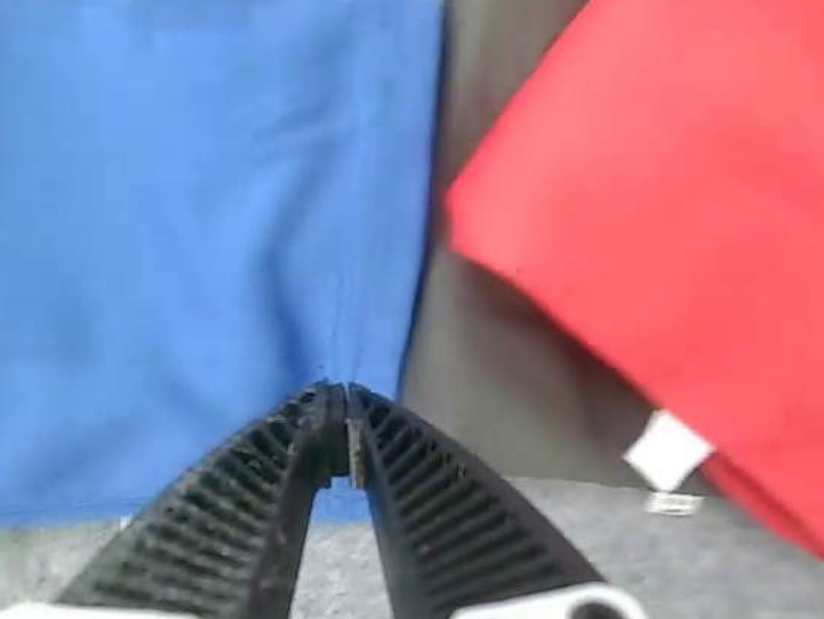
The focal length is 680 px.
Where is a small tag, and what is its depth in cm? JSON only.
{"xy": [672, 505], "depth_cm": 21.1}
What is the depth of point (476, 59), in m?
0.175
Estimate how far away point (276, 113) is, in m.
0.179
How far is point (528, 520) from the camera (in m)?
0.095
